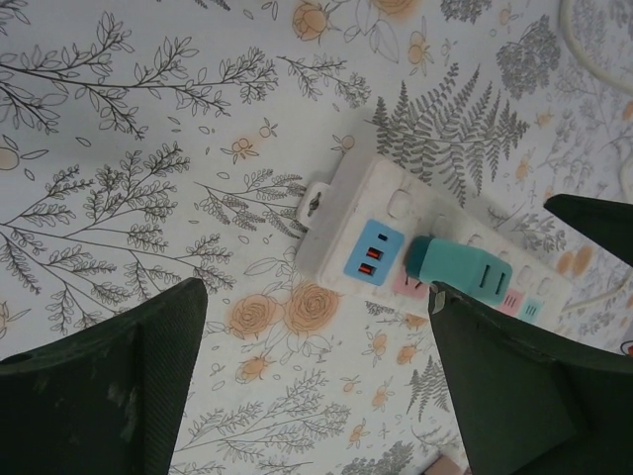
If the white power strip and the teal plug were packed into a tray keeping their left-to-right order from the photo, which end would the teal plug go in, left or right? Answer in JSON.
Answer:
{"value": "right"}
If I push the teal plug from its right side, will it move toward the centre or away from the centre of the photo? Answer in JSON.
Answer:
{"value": "toward the centre"}
